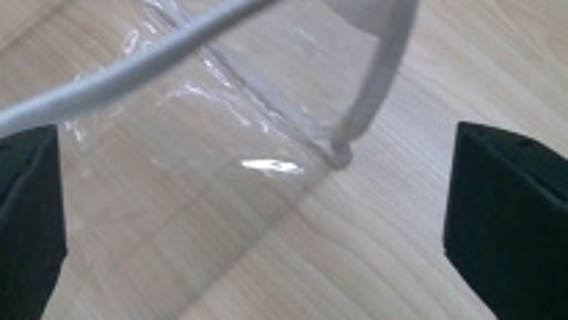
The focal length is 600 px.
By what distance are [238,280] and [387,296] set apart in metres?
0.077

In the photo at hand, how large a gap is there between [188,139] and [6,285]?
274 mm

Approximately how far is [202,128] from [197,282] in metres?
0.087

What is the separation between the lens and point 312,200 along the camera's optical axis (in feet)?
1.109

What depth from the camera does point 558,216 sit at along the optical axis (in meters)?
0.080

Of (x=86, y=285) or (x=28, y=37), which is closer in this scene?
(x=86, y=285)

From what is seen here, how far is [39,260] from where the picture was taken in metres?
0.084

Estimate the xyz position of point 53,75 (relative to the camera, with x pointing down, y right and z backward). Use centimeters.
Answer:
(-5.2, -14.2, -35.3)

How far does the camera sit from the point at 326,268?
32.7 centimetres

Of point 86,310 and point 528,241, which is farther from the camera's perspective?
point 86,310

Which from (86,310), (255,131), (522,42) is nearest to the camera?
(86,310)

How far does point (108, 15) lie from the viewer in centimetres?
36.7

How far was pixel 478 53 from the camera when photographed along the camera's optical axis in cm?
37.2

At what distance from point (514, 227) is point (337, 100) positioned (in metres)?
0.271

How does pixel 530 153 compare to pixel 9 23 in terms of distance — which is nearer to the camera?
pixel 530 153

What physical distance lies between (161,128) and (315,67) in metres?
0.099

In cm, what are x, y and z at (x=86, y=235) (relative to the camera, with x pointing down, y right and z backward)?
(4.2, -10.9, -32.2)

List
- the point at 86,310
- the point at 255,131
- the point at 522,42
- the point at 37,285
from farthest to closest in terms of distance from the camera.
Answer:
the point at 522,42 → the point at 255,131 → the point at 86,310 → the point at 37,285

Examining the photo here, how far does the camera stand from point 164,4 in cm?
37.1

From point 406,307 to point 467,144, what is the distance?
0.790ft

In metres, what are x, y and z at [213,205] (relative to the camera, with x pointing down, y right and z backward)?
(0.025, -0.040, -0.333)

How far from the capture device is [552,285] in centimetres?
8.2

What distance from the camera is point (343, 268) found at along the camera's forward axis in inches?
12.91
